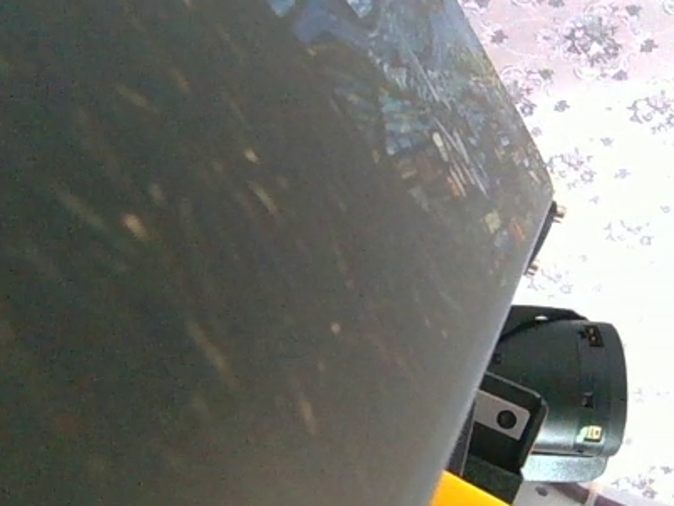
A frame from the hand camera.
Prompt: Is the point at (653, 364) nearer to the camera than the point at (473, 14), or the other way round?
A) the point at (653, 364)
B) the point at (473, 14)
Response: B

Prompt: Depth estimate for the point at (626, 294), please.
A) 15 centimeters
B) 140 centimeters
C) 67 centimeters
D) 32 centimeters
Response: C

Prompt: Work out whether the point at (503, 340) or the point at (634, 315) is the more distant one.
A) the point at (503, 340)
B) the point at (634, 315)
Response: B

